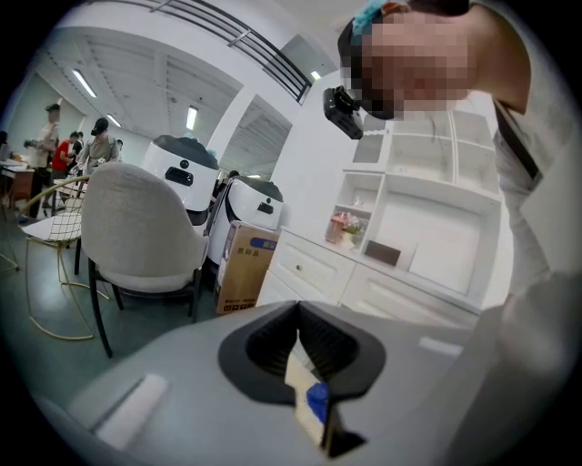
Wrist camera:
1. depth of point x=229, y=219
Reply in plain English.
The photo places point x=229, y=219 at a depth of 1.07 m.
2. Along the viewing direction, how far away is point x=331, y=146? Reply in plain English.
The distance between the camera and point x=331, y=146 comes out to 1.31 m.
3. Depth of point x=198, y=236 from the viewer? Reply in plain English.
The depth of point x=198, y=236 is 0.38 m.
4. In three-dimensional space, how far apart are point x=249, y=158 and point x=186, y=226? Reply in plain English.
Point x=186, y=226 lies at a distance from point x=249, y=158 of about 4.88 m.
